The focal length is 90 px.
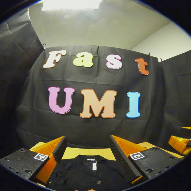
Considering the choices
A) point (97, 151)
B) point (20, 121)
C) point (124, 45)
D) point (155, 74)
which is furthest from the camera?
point (124, 45)

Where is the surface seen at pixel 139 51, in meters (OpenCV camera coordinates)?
(0.859, -0.946, 1.241)

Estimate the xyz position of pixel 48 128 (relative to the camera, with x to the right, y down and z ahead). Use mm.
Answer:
(-479, 391, 717)

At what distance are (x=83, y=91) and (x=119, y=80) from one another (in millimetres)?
396

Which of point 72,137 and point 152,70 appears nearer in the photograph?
point 72,137

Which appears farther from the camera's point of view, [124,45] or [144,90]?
[124,45]

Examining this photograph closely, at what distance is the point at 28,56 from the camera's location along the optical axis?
63.7 centimetres

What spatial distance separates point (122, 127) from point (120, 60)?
2.736 feet

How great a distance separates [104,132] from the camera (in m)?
0.739

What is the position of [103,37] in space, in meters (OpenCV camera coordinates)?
(0.194, -1.335, 1.308)

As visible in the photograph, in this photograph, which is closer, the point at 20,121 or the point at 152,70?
the point at 20,121

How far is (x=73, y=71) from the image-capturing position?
864 mm

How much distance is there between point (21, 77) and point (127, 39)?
1.922 meters

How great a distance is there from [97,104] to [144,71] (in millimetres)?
716

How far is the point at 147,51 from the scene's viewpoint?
100.8 centimetres

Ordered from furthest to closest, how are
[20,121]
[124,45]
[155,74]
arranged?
1. [124,45]
2. [155,74]
3. [20,121]

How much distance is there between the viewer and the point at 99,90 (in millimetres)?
808

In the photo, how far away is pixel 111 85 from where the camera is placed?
82.0cm

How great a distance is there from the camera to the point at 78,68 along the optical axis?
873mm

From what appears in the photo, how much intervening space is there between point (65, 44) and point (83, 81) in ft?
4.145

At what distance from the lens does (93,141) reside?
719mm

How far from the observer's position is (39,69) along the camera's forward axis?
85.2cm

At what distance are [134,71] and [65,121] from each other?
0.963 metres
